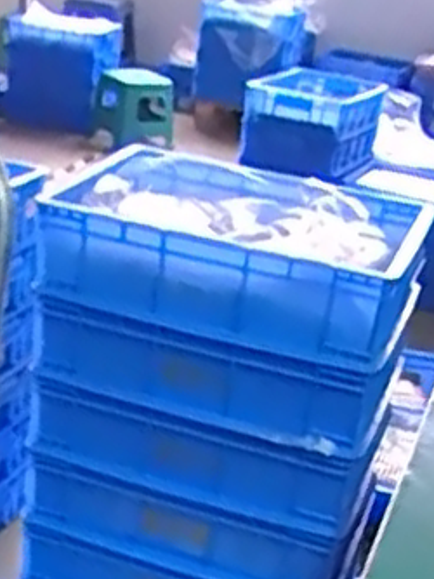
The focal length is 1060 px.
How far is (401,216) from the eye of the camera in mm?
1312

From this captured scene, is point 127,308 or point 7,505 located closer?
point 127,308

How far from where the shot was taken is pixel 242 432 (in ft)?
3.789

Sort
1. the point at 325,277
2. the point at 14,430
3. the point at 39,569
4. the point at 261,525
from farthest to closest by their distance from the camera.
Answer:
the point at 14,430 → the point at 39,569 → the point at 261,525 → the point at 325,277

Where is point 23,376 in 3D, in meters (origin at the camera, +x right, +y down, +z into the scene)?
(-0.309, 0.138, 1.670)

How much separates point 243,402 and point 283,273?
15.0cm

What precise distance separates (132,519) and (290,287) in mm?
370

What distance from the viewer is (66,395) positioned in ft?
4.124

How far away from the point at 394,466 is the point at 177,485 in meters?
0.770

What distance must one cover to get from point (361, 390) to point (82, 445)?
0.365m

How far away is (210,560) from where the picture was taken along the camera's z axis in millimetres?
1242

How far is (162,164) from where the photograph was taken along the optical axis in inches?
53.99

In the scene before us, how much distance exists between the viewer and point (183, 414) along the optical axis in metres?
1.182

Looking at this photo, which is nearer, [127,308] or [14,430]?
[127,308]

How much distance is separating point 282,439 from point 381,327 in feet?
0.532

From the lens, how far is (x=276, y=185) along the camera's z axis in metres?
1.317

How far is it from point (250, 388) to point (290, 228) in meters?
0.206

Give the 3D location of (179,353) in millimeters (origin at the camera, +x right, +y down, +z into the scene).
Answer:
(-41, 70, 1148)

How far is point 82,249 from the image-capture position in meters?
1.146

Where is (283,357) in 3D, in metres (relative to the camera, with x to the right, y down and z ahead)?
(0.070, 0.071, 1.110)

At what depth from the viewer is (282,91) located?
285.9 centimetres

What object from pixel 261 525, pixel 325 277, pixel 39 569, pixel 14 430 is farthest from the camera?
pixel 14 430
